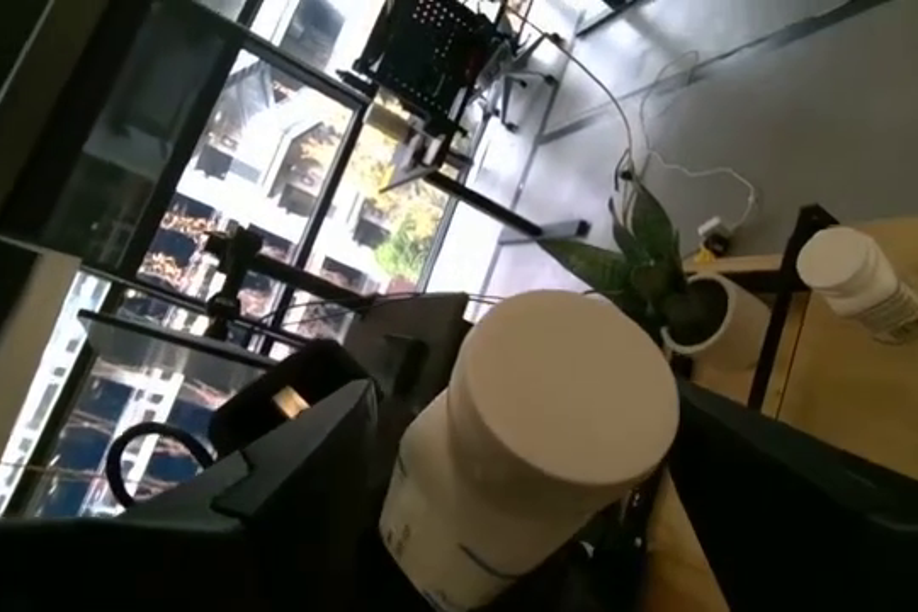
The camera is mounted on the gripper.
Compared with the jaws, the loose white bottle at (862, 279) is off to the right.
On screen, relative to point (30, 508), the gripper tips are higher.
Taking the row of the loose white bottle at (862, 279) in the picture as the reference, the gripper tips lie below it.
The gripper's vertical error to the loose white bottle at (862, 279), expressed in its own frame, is 3.9 cm down.
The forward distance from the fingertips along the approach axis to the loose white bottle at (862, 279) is 20.1 cm.
